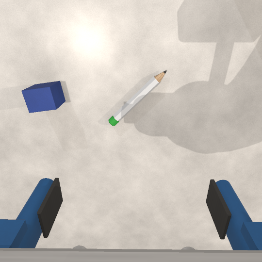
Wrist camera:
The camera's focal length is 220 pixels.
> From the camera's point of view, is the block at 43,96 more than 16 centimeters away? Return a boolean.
True
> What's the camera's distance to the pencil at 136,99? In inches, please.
Around 10 inches.
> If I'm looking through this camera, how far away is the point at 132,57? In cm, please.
Around 24 centimeters.
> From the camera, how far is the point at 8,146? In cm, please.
Around 29 centimeters.
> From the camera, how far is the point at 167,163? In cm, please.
Around 30 centimeters.
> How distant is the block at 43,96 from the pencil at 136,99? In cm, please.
Around 10 centimeters.
